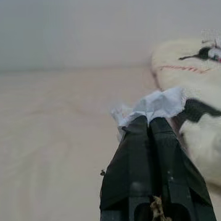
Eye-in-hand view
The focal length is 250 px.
**Question:** Depth of the crumpled white tissue located at (154,104) from the viewer?
**Answer:** 4.3 inches

**Question:** Which of these two is further from the camera: the spot at pixel (130,168), the spot at pixel (210,118)?
**Answer:** The spot at pixel (210,118)

**Question:** Camera distance of the spot at pixel (173,66)?
**Answer:** 29.1 inches

**Question:** At what distance from the camera does the spot at pixel (52,173) appear?
**Answer:** 16.6 inches

**Question:** The spot at pixel (26,132) and the spot at pixel (3,84): which one is nearer to the camera?
**Answer:** The spot at pixel (26,132)

**Question:** Camera-to-spot at pixel (44,138) range?
**Answer:** 20.7 inches

